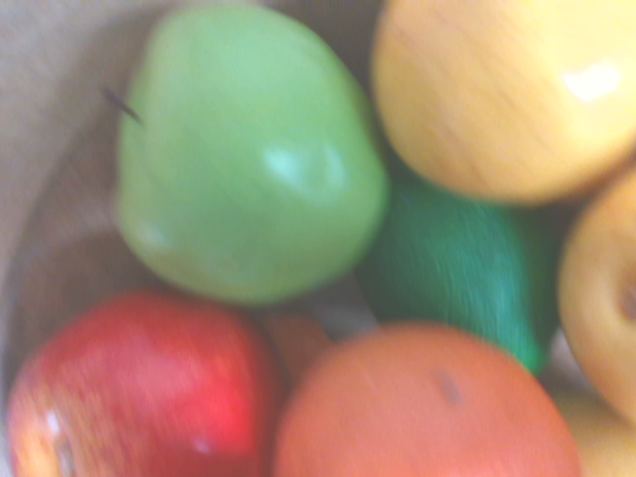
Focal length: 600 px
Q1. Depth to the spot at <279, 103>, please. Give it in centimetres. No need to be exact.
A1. 18cm

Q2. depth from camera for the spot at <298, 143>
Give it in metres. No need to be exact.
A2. 0.18m

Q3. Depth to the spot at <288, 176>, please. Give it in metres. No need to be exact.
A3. 0.18m

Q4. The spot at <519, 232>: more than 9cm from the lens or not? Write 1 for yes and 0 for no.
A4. 1

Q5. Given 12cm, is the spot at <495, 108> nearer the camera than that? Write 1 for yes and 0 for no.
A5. 0

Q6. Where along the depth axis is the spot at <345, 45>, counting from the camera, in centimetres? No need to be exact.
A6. 22cm

